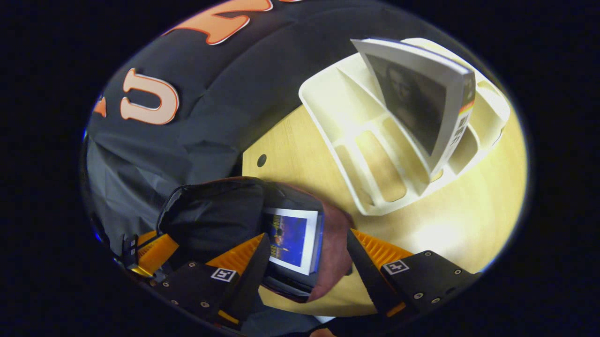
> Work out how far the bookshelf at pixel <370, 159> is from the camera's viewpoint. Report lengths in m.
0.282
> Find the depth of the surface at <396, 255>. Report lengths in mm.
76
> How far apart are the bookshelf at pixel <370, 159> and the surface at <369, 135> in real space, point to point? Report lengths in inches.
2.5
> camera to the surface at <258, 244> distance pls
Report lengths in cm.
11.8
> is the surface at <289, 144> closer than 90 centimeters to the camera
Yes
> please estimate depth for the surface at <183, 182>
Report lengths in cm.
55.2
